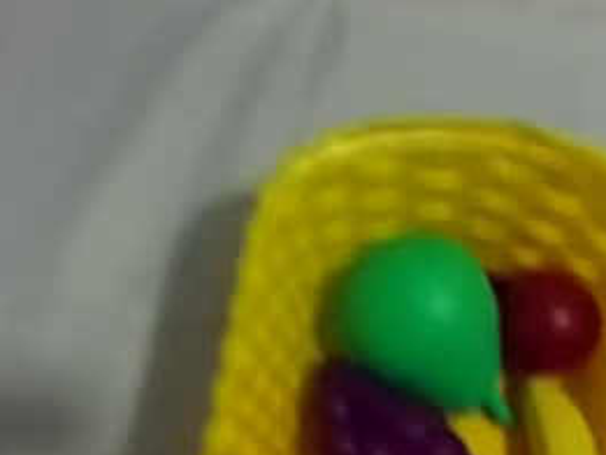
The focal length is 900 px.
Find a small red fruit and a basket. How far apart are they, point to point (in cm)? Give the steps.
Small red fruit: pixel (549, 312), depth: about 39.2 cm
Basket: pixel (549, 205), depth: about 38.5 cm
Offset across the image: about 4.7 cm
Depth offset = 39.2 - 38.5 = 0.7 cm
Straight-line distance = sqrt(offset across the image^2 + depth offset^2) = sqrt(4.7^2 + 0.7^2) = 4.8 cm
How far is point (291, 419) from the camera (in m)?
0.374
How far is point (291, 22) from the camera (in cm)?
51.2
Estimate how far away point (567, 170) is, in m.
0.369
